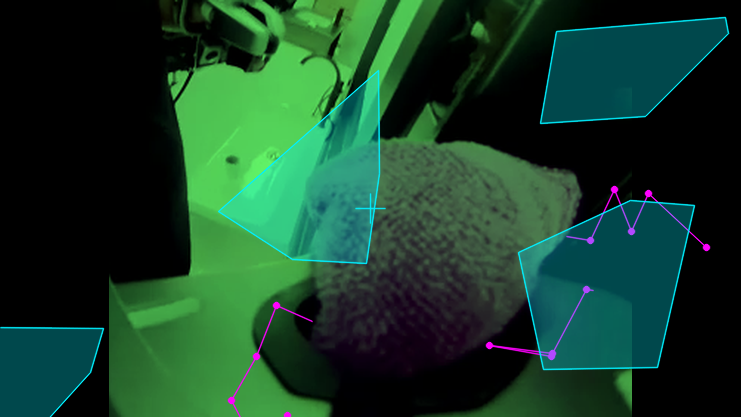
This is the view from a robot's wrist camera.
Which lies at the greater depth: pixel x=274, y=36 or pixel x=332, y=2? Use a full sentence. As for pixel x=274, y=36 and pixel x=332, y=2, the farther away is pixel x=332, y=2.
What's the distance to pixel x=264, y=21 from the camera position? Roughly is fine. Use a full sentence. From the lens, pixel x=264, y=21 is about 0.20 meters away.
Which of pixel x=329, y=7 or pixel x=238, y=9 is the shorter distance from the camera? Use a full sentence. Of the two, pixel x=329, y=7 and pixel x=238, y=9, the one nearest the camera is pixel x=238, y=9.
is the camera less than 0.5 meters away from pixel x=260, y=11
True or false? True
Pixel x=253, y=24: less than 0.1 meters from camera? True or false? False
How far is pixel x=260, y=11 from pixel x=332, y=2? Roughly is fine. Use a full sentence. The distance separating pixel x=260, y=11 and pixel x=332, y=2 is roughly 3.84 meters.
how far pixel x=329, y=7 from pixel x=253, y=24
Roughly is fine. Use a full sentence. The 3D distance between pixel x=329, y=7 and pixel x=253, y=24 comes to 3.91 meters.
